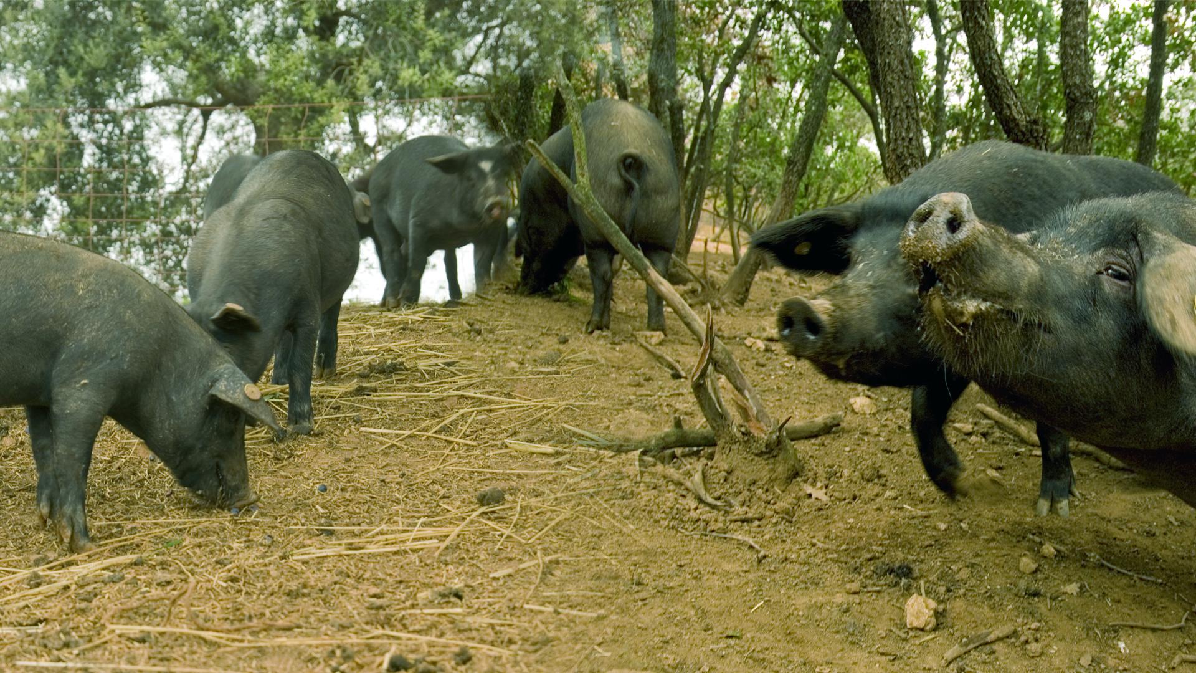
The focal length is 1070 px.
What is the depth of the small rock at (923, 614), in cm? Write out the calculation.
Edge pixels: (921, 594), (921, 630)
Physical size ≈ 10.5 cm
Size in pixels = 630 - 594 = 36 px
Distance = focal length * physical size / size in pixels = 1070 * 10.5 / 36 = 312.1 cm
